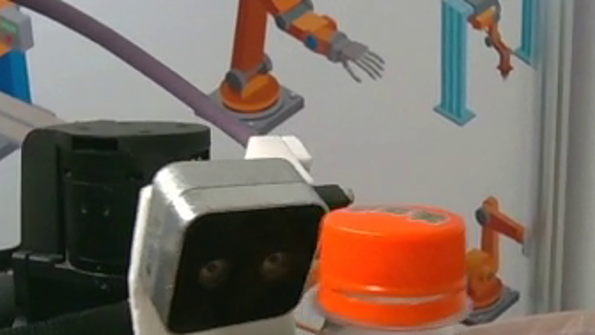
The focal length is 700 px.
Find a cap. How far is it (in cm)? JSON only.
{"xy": [392, 263], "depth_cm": 13.0}
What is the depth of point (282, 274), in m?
0.188
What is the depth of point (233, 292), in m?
0.183
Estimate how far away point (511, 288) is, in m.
0.976
